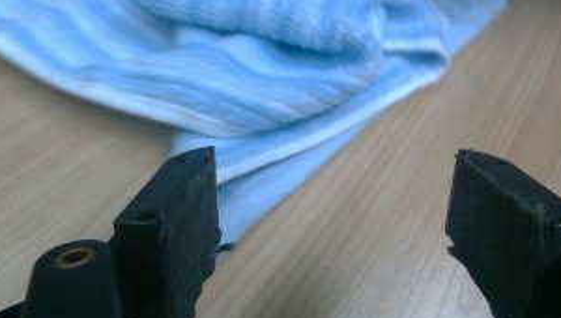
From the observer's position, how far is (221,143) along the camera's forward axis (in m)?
0.158

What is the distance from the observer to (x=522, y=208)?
71mm

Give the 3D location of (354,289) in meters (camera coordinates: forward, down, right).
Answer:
(0.145, 0.047, 0.027)

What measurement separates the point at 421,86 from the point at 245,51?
95mm

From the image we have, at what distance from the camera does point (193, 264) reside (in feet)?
0.274

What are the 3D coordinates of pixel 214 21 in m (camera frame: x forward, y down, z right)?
(0.174, -0.058, -0.028)

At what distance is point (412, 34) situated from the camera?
0.658 feet

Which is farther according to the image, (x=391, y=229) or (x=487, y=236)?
(x=391, y=229)

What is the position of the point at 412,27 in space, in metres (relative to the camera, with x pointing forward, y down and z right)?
(0.202, -0.066, 0.067)

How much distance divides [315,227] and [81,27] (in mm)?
141

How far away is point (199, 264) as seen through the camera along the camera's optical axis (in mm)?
87

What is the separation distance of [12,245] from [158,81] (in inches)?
2.96

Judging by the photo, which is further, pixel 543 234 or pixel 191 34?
pixel 191 34

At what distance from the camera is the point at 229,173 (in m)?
0.147

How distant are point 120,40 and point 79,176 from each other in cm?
7.3

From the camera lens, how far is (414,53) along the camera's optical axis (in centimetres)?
20.4

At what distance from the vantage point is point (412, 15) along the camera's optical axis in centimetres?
20.4

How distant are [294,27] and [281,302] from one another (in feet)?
0.359

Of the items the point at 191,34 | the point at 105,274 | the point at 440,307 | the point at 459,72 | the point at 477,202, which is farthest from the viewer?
the point at 459,72

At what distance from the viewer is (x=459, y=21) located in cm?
24.1

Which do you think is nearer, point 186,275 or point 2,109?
point 186,275

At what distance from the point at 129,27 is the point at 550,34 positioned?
0.822ft

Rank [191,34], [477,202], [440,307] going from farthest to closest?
[191,34] → [440,307] → [477,202]
